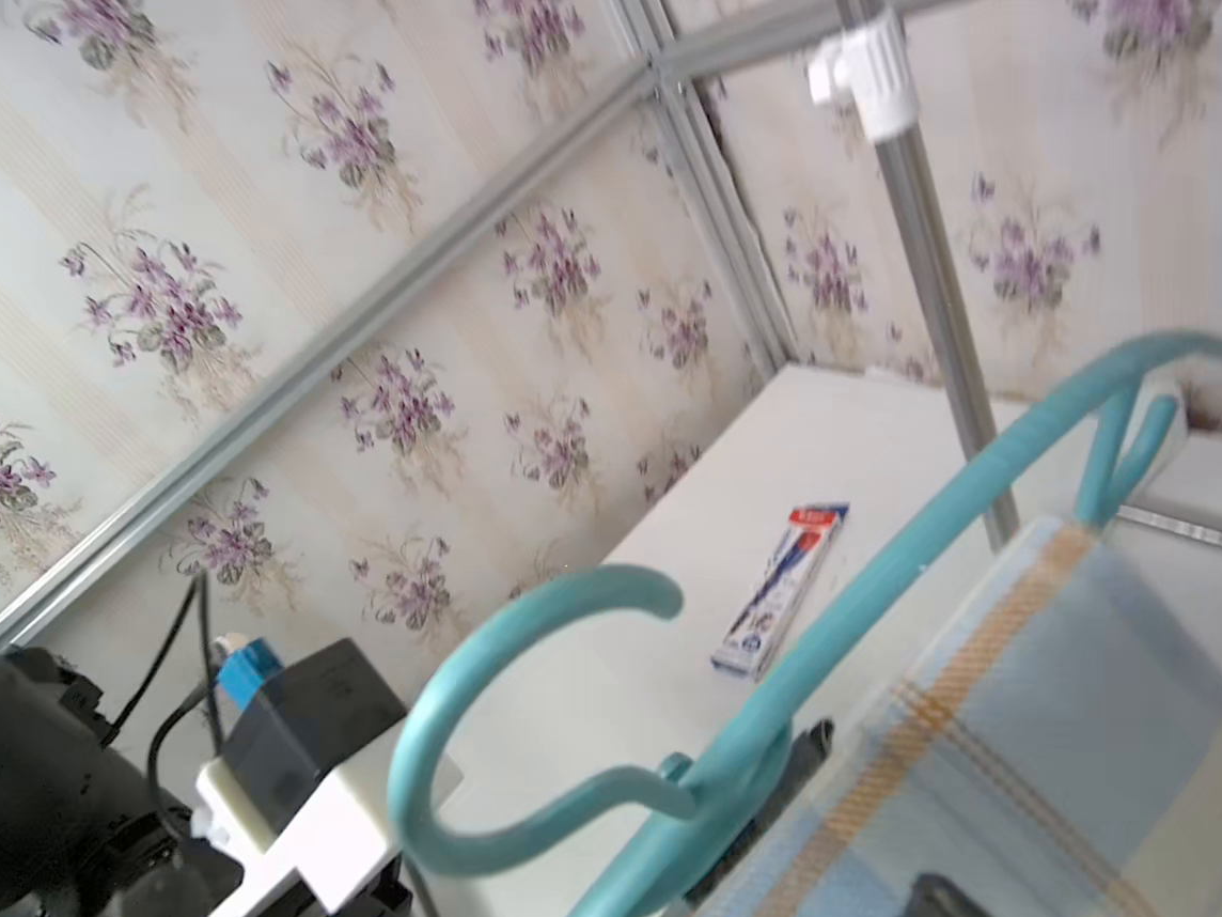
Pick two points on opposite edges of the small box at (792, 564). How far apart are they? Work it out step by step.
Real size ≈ 19.1 cm
Edges: (733, 674), (826, 503)
Size in the image = √((826 - 733)² + (674 - 503)²) = 195 px
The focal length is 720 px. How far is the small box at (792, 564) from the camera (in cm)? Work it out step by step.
Distance from the camera = focal length × real size / size in the image = 720 × 19.1 / 195 = 70.5 cm
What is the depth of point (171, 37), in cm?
59.6
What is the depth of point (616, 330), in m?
0.862
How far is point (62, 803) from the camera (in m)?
0.197
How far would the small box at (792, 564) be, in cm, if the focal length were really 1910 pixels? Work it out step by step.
Distance from the camera = focal length × real size / size in the image = 1910 × 19.1 / 195 = 187.1 cm
